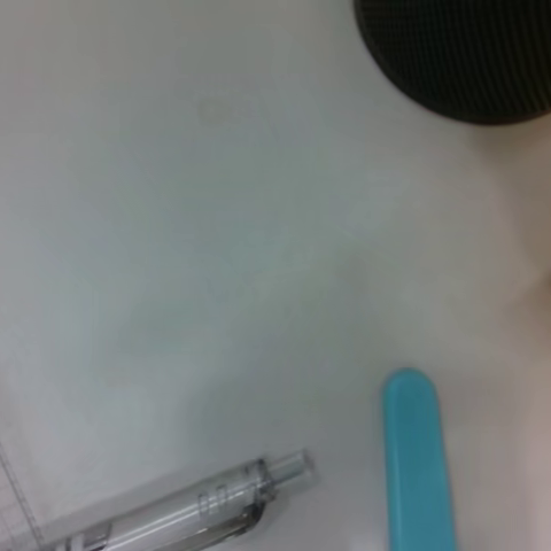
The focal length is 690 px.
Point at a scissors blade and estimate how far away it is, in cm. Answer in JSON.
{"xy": [418, 471], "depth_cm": 18.7}
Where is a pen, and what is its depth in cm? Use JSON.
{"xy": [186, 511], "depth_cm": 18.5}
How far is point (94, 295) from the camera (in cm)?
19.4
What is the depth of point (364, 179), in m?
0.201
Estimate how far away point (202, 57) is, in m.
0.204
